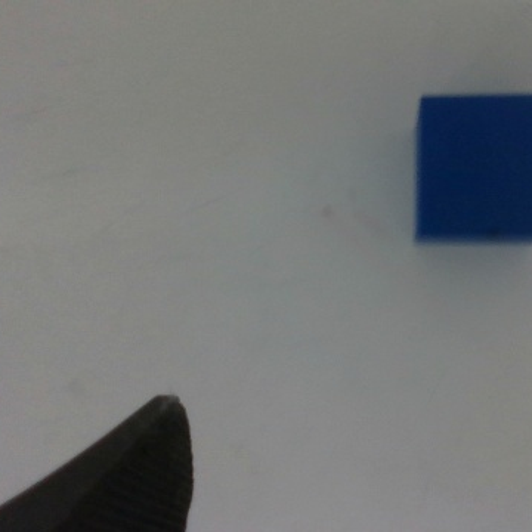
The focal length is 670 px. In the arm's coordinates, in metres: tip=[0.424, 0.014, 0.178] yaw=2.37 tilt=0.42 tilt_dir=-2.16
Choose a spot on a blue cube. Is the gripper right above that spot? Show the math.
Blue cube: pixel (489, 148)
Where the gripper would land: (405, 360)
Offset right in the image ≈ 0.032 m
Offset up in the image ≈ 0.081 m
Image right, in the arm's axes = (cos(yaw), sin(yaw)) = (cos(2.37), sin(2.37)) = (-0.717, 0.697)
Image up, in the arm's axes = (-sin(yaw), cos(yaw)) = (-0.697, -0.717)
Move = offset right × image right + offset up × image up = 0.032 × (-0.717, 0.697) + 0.081 × (-0.697, -0.717) = (-0.079, -0.036) m
New position = tip + move = (0.424, 0.014) + (-0.079, -0.036) = (0.345, -0.022) m
Distance to move = √((-0.079)² + (-0.036)²) = 0.087 m
Lined up (within 0.02 m)? 0.087 ≥ 0.02, so no
